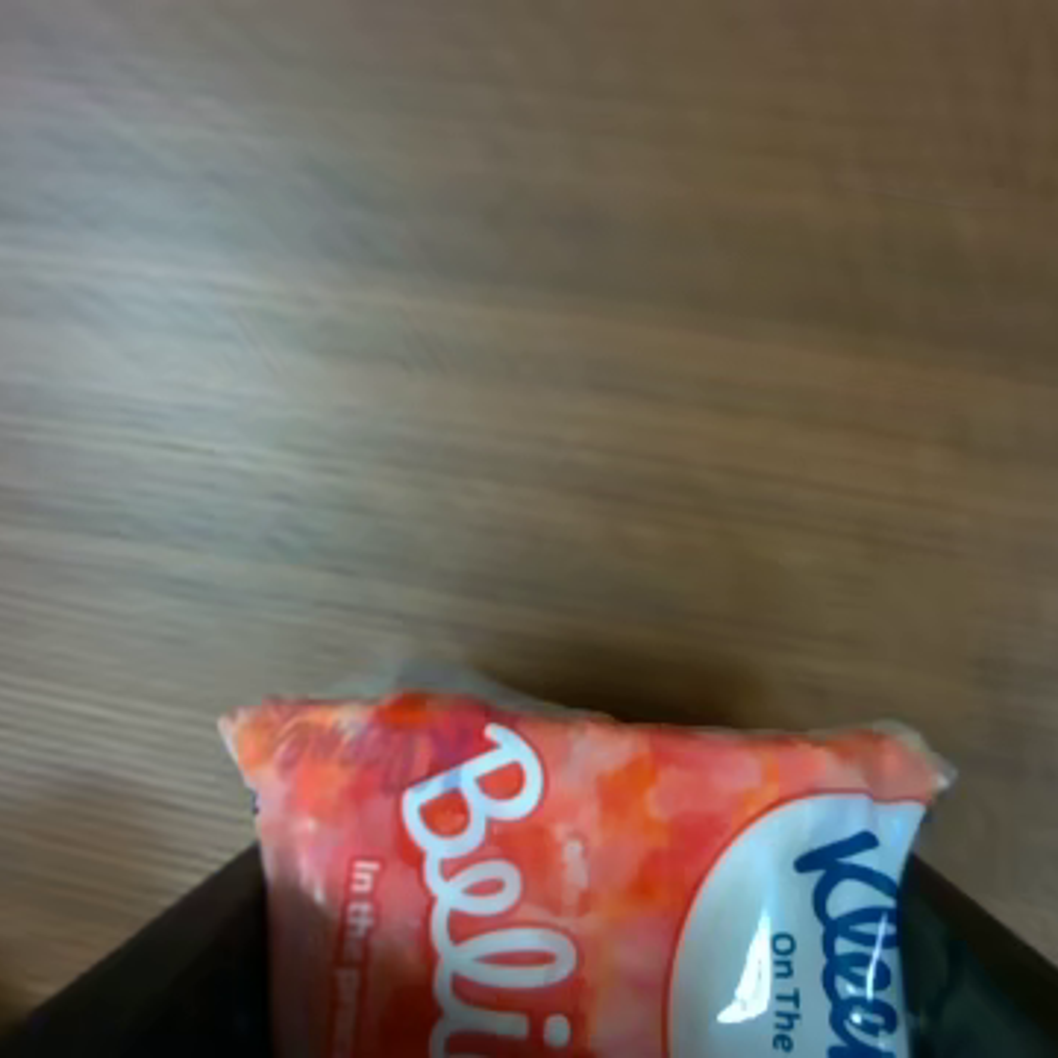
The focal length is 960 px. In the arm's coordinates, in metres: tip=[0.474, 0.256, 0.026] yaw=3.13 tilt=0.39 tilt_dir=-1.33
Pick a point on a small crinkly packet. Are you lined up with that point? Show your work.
Small crinkly packet: pixel (580, 886)
Spot straight below the gripper: (579, 877)
Error right in the image ≈ 0.002 m
Error up in the image ≈ 0.007 m
Image right, in the arm's axes = (cos(yaw), sin(yaw)) = (cos(3.13), sin(3.13)) = (-1.000, 0.012)
Image up, in the arm's axes = (-sin(yaw), cos(yaw)) = (-0.012, -1.000)
Move = error right × image right + error up × image up = 0.002 × (-1.000, 0.012) + 0.007 × (-0.012, -1.000) = (-0.002, -0.007) m
Target = tip + move = (0.474, 0.256) + (-0.002, -0.007) = (0.472, 0.249) m
Distance to move = √((-0.002)² + (-0.007)²) = 0.007 m
Lined up (within 0.02 m)? 0.007 < 0.02, so yes
